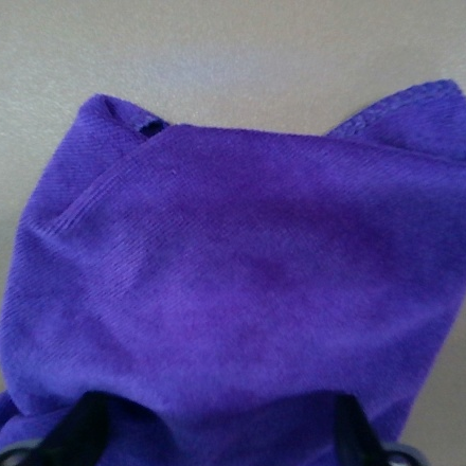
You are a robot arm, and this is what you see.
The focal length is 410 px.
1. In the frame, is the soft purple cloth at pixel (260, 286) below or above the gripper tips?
Above
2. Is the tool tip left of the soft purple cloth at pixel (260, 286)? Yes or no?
Yes
